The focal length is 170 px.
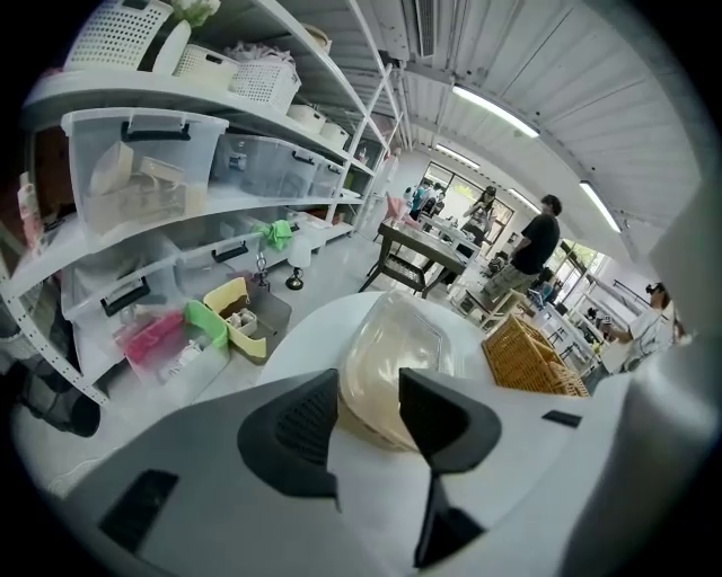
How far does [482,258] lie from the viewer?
492.4 centimetres

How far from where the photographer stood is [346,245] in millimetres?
2278

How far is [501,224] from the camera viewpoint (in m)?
4.313

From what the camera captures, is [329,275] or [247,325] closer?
[247,325]

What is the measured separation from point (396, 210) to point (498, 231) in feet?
13.760

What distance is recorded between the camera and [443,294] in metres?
2.253

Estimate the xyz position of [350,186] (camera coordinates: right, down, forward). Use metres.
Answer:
(-0.187, -1.428, 2.181)

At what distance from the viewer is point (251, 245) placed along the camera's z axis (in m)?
0.719

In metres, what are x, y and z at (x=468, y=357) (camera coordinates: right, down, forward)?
(0.189, 0.127, 0.265)

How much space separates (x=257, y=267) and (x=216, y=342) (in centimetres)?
49.1

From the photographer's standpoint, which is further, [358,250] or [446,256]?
[358,250]

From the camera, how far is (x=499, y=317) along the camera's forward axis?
1273 mm

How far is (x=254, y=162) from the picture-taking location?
2.024ft

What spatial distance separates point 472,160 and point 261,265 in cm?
492.5

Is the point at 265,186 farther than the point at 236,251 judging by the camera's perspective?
Yes

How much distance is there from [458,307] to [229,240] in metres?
2.326

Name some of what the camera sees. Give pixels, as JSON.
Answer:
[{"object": "container", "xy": [389, 356]}]

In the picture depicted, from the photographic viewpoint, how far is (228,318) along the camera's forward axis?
2.280ft
